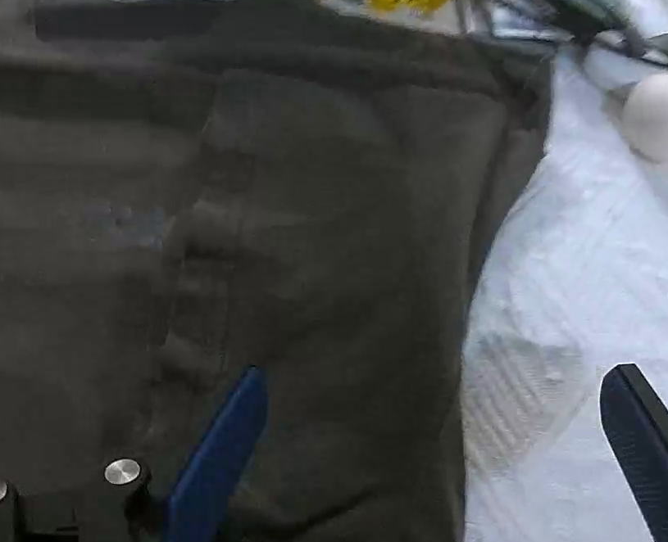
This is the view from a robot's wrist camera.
What is the depth value of pixel [614, 236]?
A) 188 millimetres B) 107 millimetres
Answer: A)
What's the range from the camera to pixel [605, 537]?
A) 61 millimetres B) 121 millimetres
Answer: B)
Depth order question: does pixel [6, 170] come after pixel [331, 330] going away from the camera?
A) Yes B) No
Answer: A)
Guess how far pixel [441, 113] is from the lens.
A) 206 millimetres B) 425 millimetres C) 1815 millimetres D) 878 millimetres
Answer: A)
Looking at this photo, what's the depth of pixel [445, 521]?
A) 118 millimetres B) 83 millimetres C) 41 millimetres D) 58 millimetres
Answer: A)
For this image, is pixel [266, 452] less than 80 millimetres away from the camera?
A) Yes B) No
Answer: B)
Between pixel [445, 521] and pixel [605, 537], what's the distance?
A) 27 millimetres B) 54 millimetres
Answer: B)
